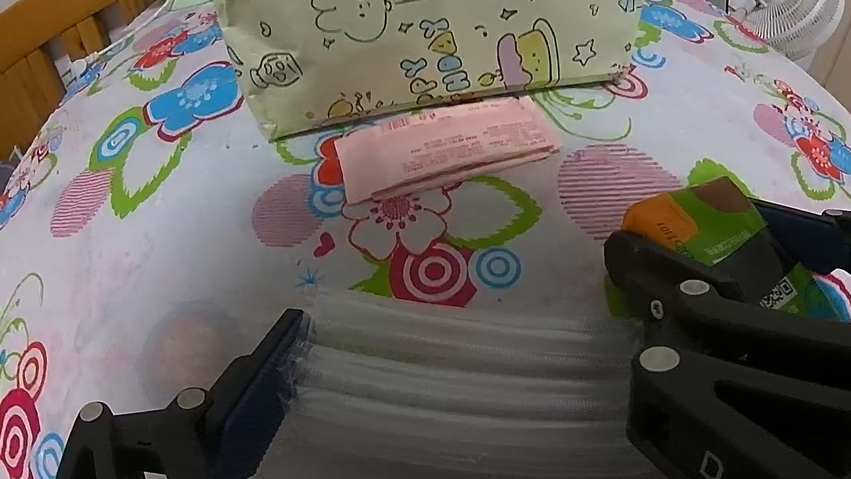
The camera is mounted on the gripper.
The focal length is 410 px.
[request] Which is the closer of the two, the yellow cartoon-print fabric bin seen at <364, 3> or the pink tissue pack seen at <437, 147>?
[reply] the yellow cartoon-print fabric bin
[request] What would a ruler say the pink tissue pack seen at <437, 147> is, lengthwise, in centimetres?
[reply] 9.3 centimetres
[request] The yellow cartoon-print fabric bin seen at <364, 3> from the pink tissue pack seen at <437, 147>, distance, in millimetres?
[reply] 64 millimetres
